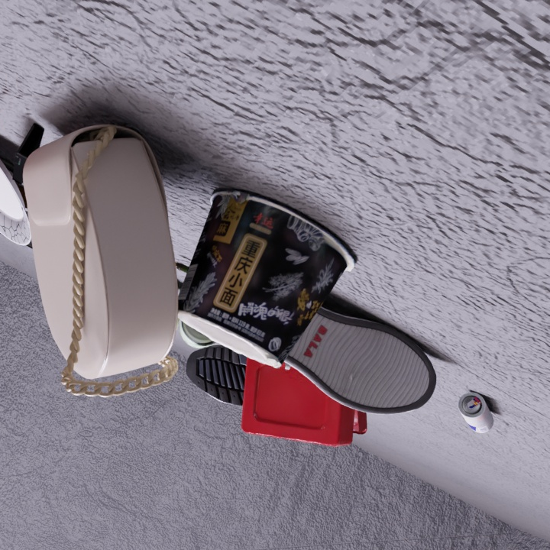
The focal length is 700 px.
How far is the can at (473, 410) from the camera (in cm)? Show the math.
Edge pixels: (466, 392), (486, 432)
True span ~ 5.7 cm
Span in pixels = sqrt((486 - 466)**2 + (432 - 392)**2) = 45 px
Distance = focal length * true span / span in pixels = 700 * 5.7 / 45 = 88.7 cm
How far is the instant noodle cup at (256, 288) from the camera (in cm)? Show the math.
Edge pixels: (210, 197), (353, 266)
True span ~ 13.7 cm
Span in pixels = sqrt((353 - 210)**2 + (266 - 197)**2) = 159 px
Distance = focal length * true span / span in pixels = 700 * 13.7 / 159 = 60.3 cm
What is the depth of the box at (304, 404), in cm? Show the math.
Edge pixels: (243, 395), (365, 414)
True span ~ 17.3 cm
Span in pixels = sqrt((365 - 243)**2 + (414 - 395)**2) = 123 px
Distance = focal length * true span / span in pixels = 700 * 17.3 / 123 = 98.5 cm
